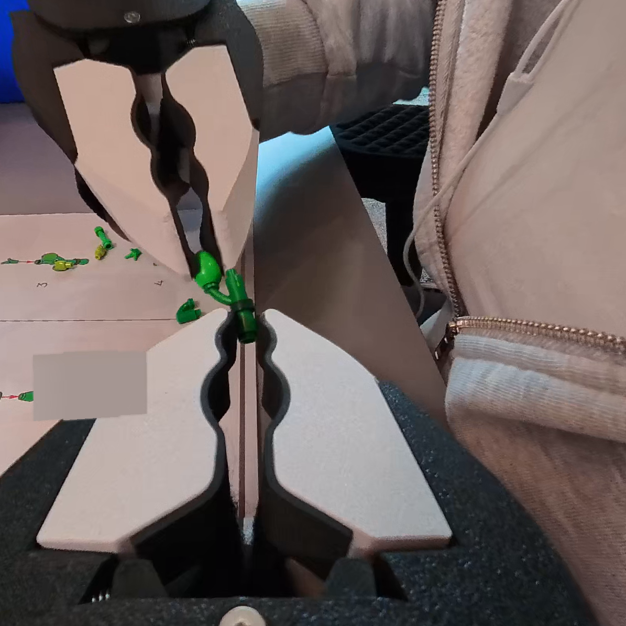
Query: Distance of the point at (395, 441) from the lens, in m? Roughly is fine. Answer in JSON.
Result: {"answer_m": 0.08}
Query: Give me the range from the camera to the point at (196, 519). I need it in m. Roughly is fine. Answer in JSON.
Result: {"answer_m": 0.06}
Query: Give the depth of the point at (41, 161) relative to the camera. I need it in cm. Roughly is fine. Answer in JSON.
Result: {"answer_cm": 30}
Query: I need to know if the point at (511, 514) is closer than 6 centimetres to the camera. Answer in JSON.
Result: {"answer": false}
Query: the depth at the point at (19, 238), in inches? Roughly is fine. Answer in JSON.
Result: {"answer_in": 10}
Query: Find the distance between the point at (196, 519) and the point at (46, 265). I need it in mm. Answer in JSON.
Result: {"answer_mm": 224}
